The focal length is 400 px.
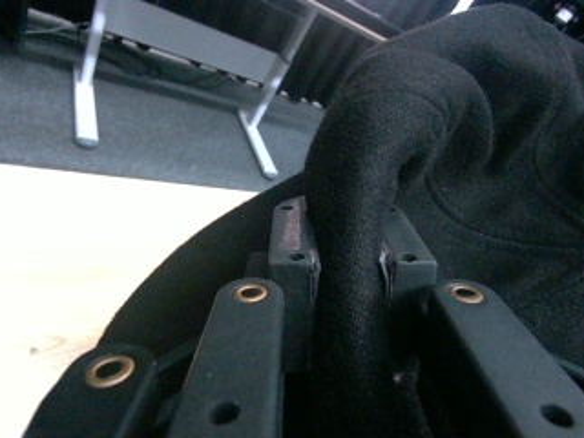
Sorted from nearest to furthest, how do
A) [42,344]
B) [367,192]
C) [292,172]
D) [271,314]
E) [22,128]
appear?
1. [271,314]
2. [367,192]
3. [42,344]
4. [22,128]
5. [292,172]

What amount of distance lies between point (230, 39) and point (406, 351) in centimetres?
174.2

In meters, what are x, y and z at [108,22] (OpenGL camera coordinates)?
(-0.672, 0.720, -1.454)

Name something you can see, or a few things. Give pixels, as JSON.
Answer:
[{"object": "black fabric", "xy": [497, 154]}]

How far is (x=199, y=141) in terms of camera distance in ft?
5.531

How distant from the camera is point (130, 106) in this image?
161.9 centimetres

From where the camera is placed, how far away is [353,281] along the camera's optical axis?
0.079 metres

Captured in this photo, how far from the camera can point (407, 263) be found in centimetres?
7.8

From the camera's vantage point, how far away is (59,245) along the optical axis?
1.183ft

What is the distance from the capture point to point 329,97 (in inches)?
99.80

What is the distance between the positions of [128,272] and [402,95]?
13.31 inches

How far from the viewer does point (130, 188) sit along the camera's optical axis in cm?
45.5

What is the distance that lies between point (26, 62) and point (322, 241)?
1813 mm

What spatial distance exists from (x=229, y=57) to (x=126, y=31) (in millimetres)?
403

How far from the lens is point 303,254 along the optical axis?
81mm

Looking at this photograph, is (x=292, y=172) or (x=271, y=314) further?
(x=292, y=172)

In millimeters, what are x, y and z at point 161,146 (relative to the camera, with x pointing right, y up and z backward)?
(-501, 277, -1531)

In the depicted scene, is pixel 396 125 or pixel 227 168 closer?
pixel 396 125
